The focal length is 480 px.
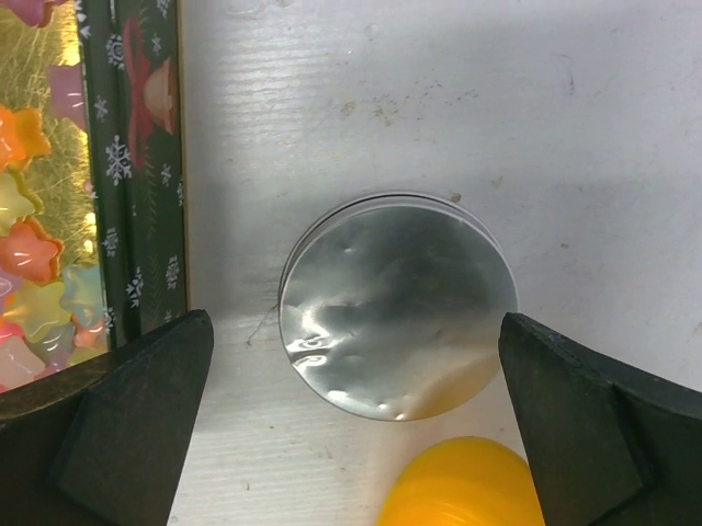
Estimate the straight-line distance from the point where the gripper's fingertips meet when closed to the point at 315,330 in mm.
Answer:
20

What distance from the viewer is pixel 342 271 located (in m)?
0.16

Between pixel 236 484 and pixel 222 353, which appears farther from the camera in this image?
pixel 236 484

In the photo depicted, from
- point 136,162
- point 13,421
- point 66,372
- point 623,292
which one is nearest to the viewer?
point 13,421

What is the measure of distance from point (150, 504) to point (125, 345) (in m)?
0.04

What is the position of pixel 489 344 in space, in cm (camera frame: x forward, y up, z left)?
(16.8, -2.9, -4.9)

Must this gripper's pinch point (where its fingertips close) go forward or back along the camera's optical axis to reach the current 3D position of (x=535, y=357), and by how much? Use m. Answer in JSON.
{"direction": "back", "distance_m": 0.031}

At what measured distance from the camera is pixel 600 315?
0.17 m

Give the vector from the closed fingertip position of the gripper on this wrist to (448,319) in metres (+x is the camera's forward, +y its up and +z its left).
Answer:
(0.014, -0.001, -0.032)

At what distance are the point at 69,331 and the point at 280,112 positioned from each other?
0.338 feet

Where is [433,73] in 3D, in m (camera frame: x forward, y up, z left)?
(0.147, 0.059, -0.026)

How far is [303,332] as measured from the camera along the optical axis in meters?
0.16

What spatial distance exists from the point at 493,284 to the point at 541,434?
0.06 meters

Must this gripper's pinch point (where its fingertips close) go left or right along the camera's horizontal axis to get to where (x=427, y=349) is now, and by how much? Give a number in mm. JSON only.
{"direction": "right", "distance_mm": 26}

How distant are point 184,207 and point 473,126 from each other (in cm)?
9.8

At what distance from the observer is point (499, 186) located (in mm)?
158

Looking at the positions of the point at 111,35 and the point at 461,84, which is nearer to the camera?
the point at 111,35

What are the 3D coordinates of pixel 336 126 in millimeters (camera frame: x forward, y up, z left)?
(153, 44, 5)

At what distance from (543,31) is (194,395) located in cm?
14.9

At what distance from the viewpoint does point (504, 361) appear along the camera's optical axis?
0.14 m

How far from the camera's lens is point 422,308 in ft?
0.53

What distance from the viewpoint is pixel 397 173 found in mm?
157

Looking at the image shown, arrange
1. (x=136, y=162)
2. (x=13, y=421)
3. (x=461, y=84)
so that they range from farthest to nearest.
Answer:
(x=461, y=84) > (x=136, y=162) > (x=13, y=421)

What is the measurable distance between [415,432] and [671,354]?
0.337ft

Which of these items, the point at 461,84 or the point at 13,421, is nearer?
the point at 13,421

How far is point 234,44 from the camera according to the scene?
146 millimetres

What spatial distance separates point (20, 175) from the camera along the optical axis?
0.492ft
